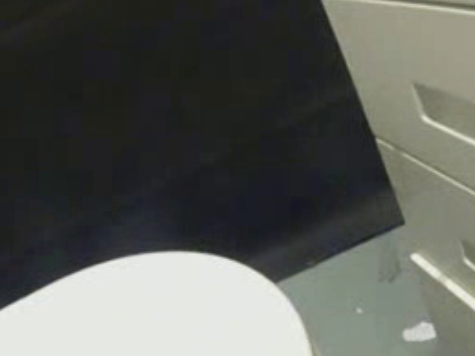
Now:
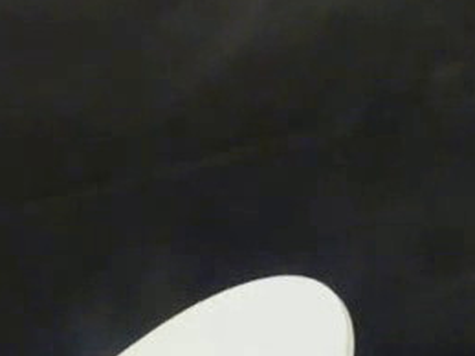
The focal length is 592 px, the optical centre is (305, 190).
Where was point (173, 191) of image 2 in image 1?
[14, 59]
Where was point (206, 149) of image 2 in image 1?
[37, 10]
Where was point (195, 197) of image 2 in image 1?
[37, 60]
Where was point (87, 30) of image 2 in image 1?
out of view
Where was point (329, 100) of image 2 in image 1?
out of view
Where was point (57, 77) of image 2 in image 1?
out of view
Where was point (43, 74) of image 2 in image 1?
out of view
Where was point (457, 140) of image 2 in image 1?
out of view
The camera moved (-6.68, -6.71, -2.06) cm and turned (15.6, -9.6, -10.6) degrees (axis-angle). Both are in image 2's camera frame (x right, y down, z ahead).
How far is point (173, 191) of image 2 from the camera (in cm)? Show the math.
Same point in image 1: (14, 59)
Lens distortion: too large to triangulate
Depth by eye ≈ 98.6 cm
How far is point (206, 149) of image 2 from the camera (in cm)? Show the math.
Same point in image 1: (37, 10)
Lens distortion: too large to triangulate
Depth by eye ≈ 96.6 cm
